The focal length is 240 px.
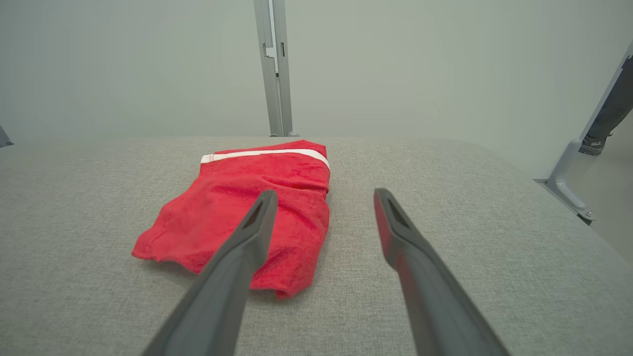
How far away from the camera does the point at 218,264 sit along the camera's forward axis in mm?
71

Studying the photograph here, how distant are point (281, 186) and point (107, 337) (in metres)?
0.17

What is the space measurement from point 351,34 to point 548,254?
64.1 cm

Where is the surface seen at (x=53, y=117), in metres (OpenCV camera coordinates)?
(-0.897, -0.202, 0.787)

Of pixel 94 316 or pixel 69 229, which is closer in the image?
pixel 94 316

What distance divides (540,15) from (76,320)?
1037 mm

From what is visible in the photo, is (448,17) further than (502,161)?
Yes

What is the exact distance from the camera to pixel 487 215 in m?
0.28

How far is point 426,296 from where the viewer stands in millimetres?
62

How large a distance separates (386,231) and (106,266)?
258 millimetres

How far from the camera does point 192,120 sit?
2.581ft

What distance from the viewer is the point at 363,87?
728 mm

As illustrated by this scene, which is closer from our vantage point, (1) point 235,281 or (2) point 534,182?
(1) point 235,281

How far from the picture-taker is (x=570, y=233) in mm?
258

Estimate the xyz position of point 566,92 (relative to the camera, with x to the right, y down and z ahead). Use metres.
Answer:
(0.766, -0.257, 0.704)

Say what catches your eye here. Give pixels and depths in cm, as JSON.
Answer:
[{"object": "metal frame leg", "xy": [563, 165], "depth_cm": 81.9}]

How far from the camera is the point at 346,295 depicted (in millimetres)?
196

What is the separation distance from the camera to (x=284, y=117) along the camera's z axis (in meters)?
0.79
